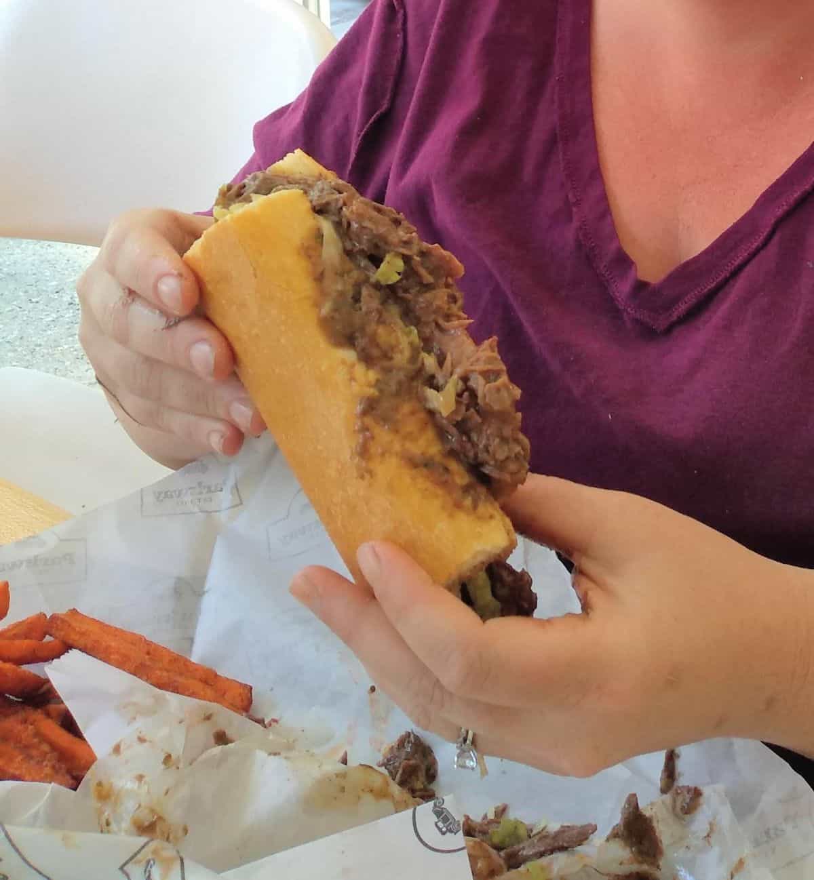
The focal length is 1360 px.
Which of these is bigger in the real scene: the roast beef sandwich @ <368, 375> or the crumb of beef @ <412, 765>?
roast beef sandwich
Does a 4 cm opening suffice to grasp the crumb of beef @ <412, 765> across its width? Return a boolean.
true
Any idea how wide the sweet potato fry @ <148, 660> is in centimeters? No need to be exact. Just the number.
1
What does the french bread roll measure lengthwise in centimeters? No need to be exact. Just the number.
12
